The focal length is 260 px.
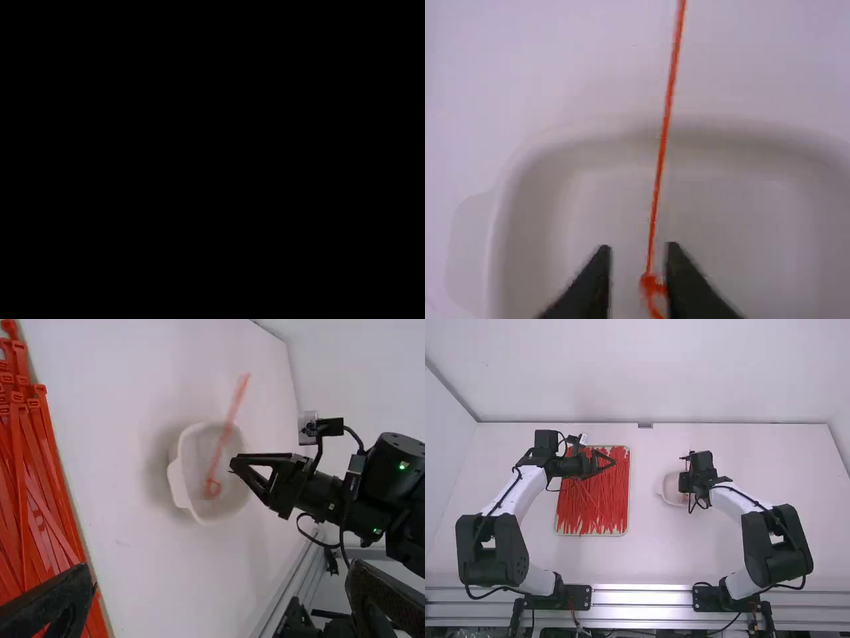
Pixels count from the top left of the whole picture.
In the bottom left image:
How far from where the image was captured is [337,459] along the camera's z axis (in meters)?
0.92

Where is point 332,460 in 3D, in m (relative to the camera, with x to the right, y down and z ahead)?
(0.412, -0.075, 0.933)

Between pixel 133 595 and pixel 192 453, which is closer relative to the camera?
pixel 133 595

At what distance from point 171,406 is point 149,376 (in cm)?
5.1

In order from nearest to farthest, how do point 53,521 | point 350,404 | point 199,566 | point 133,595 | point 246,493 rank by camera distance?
point 53,521 < point 133,595 < point 199,566 < point 246,493 < point 350,404

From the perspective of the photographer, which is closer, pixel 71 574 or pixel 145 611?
pixel 71 574

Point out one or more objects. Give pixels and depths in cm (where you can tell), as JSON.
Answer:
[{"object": "tie", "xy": [216, 460]}, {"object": "bowl", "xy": [178, 469], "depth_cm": 32.1}]

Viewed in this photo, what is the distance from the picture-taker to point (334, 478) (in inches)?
12.69

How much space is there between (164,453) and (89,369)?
0.13 meters

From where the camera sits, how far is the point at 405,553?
280mm

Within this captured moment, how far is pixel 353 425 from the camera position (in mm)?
871

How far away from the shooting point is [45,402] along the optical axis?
8.87 inches

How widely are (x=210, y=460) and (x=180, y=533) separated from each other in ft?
0.45

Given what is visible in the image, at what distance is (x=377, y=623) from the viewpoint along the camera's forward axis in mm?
80

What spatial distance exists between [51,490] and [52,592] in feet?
0.61

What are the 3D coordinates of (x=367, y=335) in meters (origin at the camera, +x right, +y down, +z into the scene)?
(0.461, -0.450, 0.792)

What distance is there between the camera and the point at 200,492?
414mm

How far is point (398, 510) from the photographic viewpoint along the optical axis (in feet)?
0.92
